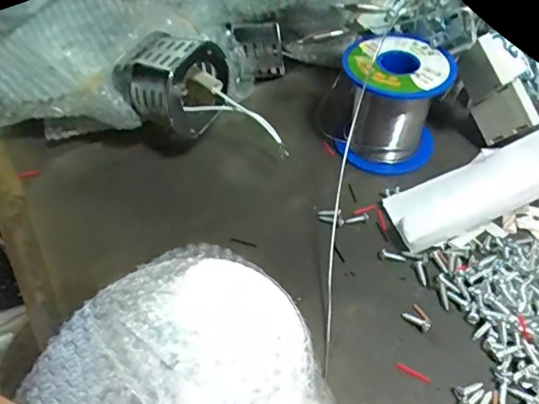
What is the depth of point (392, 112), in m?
0.28
